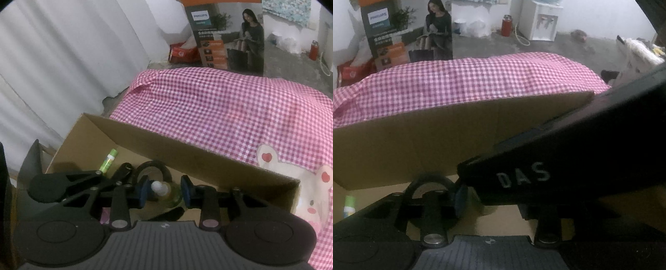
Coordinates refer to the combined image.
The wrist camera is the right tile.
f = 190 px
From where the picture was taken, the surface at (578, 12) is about 154.0 centimetres away.
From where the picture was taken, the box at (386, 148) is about 16.2 centimetres away.
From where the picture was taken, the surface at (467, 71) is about 32.5 centimetres away.
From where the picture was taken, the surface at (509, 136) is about 20.2 centimetres away.
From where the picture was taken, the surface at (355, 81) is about 90.6 centimetres away.
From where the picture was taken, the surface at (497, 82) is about 32.9 centimetres away.
